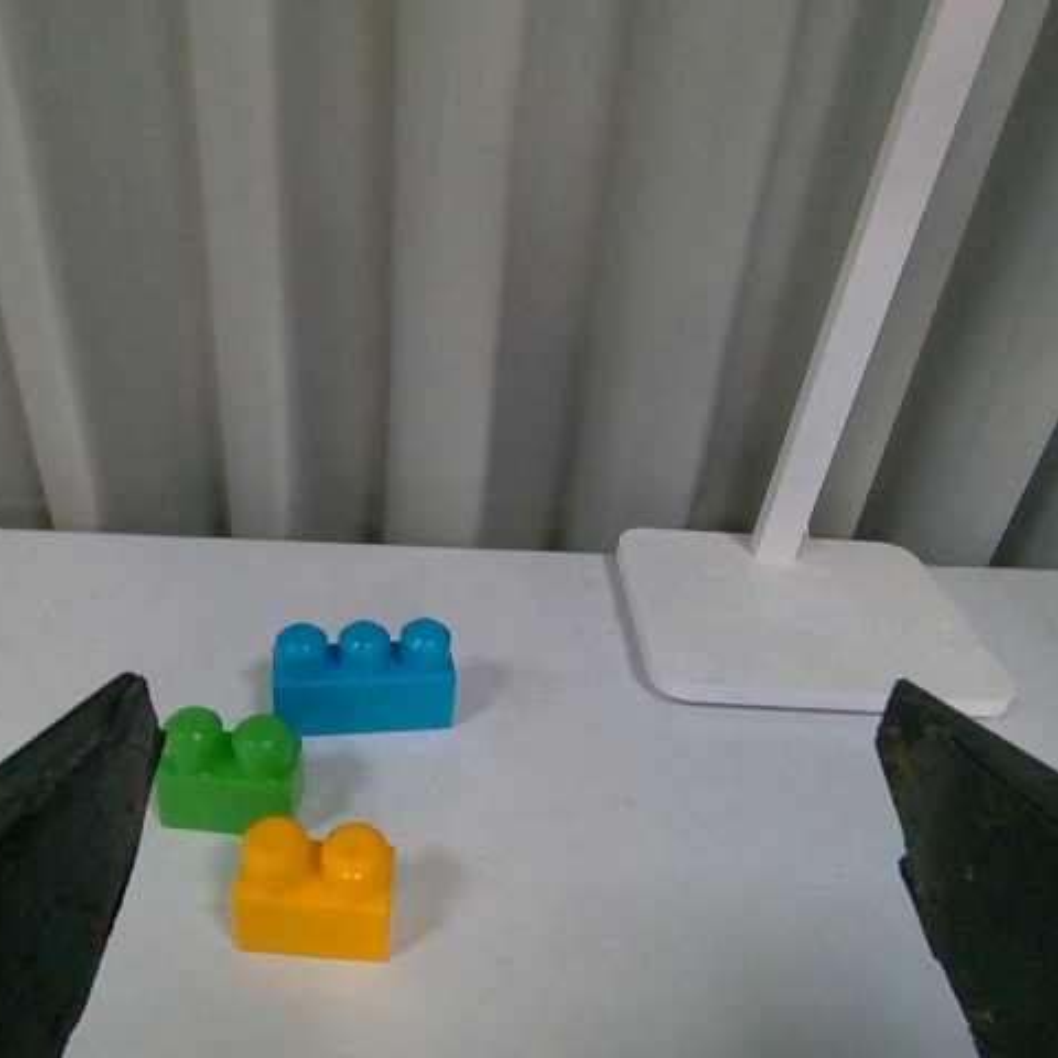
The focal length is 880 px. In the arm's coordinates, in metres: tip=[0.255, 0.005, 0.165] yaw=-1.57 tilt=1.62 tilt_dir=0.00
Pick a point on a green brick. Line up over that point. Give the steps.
Green brick: at (221, 781)
Where the gripper would land: below the image
Gap right in the image ≈ -0.096 m
Gap up in the image ≈ 0.221 m
Image right, in the arm's axes = (cos(yaw), sin(yaw)) = (cos(-1.57), sin(-1.57)) = (0.001, -1.000)
Image up, in the arm's axes = (-sin(yaw), cos(yaw)) = (1.000, 0.001)
Move = gap right · image right + gap up · image up = -0.096 · (0.001, -1.000) + 0.221 · (1.000, 0.001) = (0.221, 0.096) m
Target = tip + move = (0.255, 0.005) + (0.221, 0.096) = (0.476, 0.101) m
Length of the move = √(0.221² + 0.096²) = 0.241 m
Already lined up (within 0.02 m)? 0.241 ≥ 0.02, so no
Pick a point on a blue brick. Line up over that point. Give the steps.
Blue brick: at (360, 684)
Where the gripper would land: below the image
Gap right in the image ≈ -0.037 m
Gap up in the image ≈ 0.292 m
Image right, in the arm's axes = (cos(yaw), sin(yaw)) = (cos(-1.57), sin(-1.57)) = (0.001, -1.000)
Image up, in the arm's axes = (-sin(yaw), cos(yaw)) = (1.000, 0.001)
Move = gap right · image right + gap up · image up = -0.037 · (0.001, -1.000) + 0.292 · (1.000, 0.001) = (0.292, 0.037) m
Target = tip + move = (0.255, 0.005) + (0.292, 0.037) = (0.547, 0.042) m
Length of the move = √(0.292² + 0.037²) = 0.294 m
Already lined up (within 0.02 m)? 0.294 ≥ 0.02, so no
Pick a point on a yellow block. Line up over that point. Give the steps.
Yellow block: at (309, 898)
Where the gripper would land: below the image
Gap right in the image ≈ -0.050 m
Gap up in the image ≈ 0.163 m
Image right, in the arm's axes = (cos(yaw), sin(yaw)) = (cos(-1.57), sin(-1.57)) = (0.001, -1.000)
Image up, in the arm's axes = (-sin(yaw), cos(yaw)) = (1.000, 0.001)
Move = gap right · image right + gap up · image up = -0.050 · (0.001, -1.000) + 0.163 · (1.000, 0.001) = (0.163, 0.050) m
Target = tip + move = (0.255, 0.005) + (0.163, 0.050) = (0.418, 0.055) m
Length of the move = √(0.163² + 0.050²) = 0.170 m
Already lined up (within 0.02 m)? 0.170 ≥ 0.02, so no
